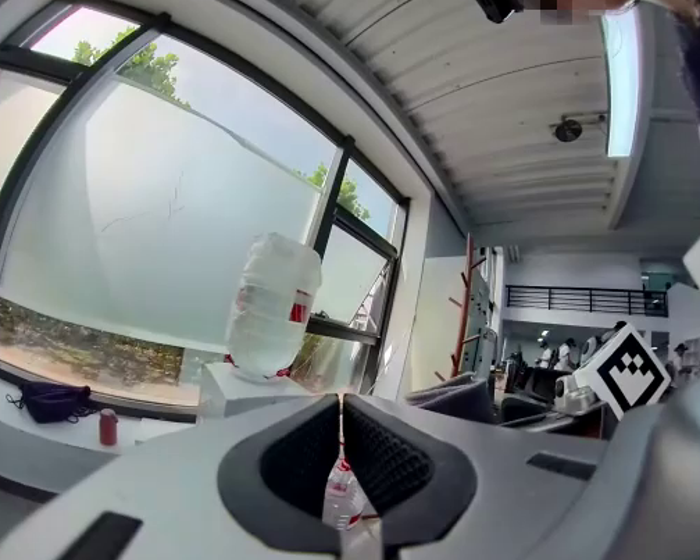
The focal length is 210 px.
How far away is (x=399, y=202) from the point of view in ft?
7.086

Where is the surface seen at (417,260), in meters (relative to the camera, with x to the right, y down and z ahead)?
(0.614, -0.179, 1.878)

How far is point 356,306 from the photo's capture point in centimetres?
173.2

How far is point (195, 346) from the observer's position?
35.90 inches

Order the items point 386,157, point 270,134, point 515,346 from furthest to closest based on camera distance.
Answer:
point 515,346
point 386,157
point 270,134

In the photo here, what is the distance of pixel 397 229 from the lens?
2.085m

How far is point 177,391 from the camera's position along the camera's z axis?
0.847m

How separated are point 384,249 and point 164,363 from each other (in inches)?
70.23

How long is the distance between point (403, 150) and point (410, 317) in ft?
4.725

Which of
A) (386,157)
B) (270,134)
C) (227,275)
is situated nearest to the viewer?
(227,275)

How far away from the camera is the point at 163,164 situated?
30.70 inches

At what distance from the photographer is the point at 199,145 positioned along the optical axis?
0.898 meters

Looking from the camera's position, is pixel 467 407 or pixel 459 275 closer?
pixel 467 407

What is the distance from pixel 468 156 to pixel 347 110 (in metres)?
1.229

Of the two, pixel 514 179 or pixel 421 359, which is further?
pixel 514 179

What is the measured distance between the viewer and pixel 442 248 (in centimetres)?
214.8

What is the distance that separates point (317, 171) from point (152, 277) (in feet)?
4.127

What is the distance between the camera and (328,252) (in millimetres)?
1509

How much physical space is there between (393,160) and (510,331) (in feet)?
22.165

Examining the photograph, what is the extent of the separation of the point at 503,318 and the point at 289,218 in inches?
276.28

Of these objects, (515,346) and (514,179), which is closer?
(514,179)

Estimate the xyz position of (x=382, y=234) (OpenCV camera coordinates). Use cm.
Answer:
(31.7, -44.4, 201.0)

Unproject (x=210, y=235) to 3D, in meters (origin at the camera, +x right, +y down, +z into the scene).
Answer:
(-0.735, -0.243, 0.973)
